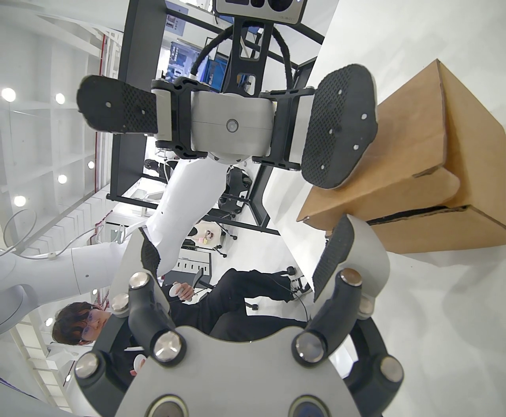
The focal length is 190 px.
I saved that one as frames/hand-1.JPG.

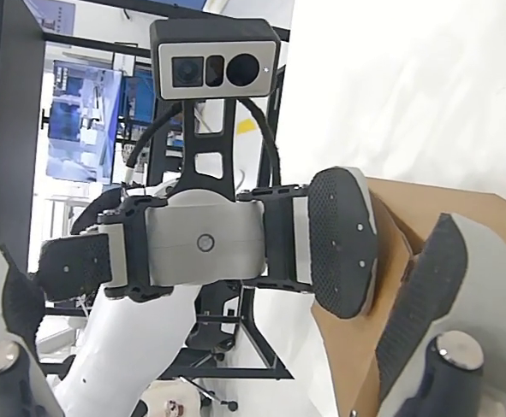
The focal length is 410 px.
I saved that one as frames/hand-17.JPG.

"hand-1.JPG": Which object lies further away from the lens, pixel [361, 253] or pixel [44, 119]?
pixel [44, 119]
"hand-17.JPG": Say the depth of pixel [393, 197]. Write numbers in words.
eighteen centimetres
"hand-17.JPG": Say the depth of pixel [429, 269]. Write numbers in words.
nine centimetres
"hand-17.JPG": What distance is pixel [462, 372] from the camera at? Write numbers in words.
seven centimetres
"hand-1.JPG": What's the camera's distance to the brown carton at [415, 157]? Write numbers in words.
seven centimetres
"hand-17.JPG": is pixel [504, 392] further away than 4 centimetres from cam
yes
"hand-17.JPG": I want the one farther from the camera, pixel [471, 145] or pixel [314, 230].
pixel [471, 145]
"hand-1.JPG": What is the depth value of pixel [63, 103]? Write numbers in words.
three hundred twelve centimetres
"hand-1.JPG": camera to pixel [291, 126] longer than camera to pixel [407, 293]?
no
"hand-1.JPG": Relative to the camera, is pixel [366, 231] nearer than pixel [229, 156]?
yes
